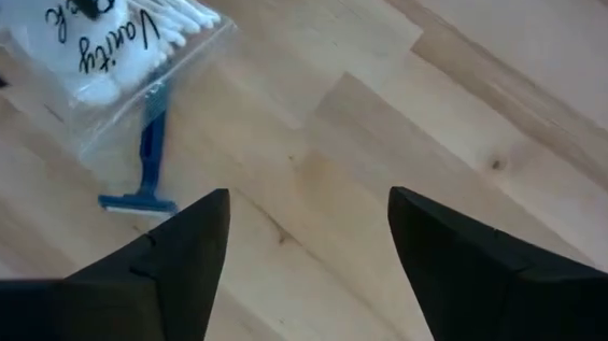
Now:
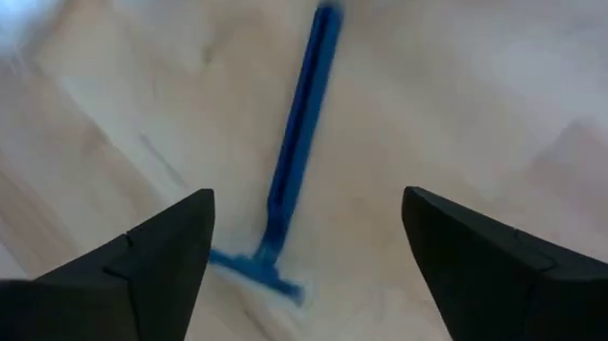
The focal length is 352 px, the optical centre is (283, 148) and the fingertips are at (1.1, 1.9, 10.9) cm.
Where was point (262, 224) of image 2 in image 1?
[141, 168]
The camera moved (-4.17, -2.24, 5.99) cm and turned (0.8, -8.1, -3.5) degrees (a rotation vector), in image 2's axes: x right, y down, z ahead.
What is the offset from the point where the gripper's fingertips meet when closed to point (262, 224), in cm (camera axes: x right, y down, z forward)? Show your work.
Same point in image 1: (141, 168)
Lens distortion: small
Corrected for the turn = (141, 168) rotated by (-0.8, 8.1, 3.5) degrees = (195, 165)
Parallax in x = 195 − 262 = -67 px
Pixels from centre = 195 − 283 = -88 px
Depth = (focal length × move right − pixels from centre × move ahead) ÷ parallax = (352 × (-4.17) − (-88) × 5.99) ÷ (-67) = (-1467.84 − (-527.12)) ÷ (-67) = -940.72 ÷ (-67) = 14.0 cm
Right of the camera = (x − centre x) × depth ÷ focal length = (262 − 283) × 14.0 ÷ 352 = -0.8 cm
Down from the camera = (y − centre y) × depth ÷ focal length = (224 − 148) × 14.0 ÷ 352 = 3.0 cm
Offset = (right, down, depth) − fingertips = (-0.8, 3.0, 14.0) − (1.1, 1.9, 10.9) = (-1.9, 1.1, 3.1) cm
Between the fingers? no
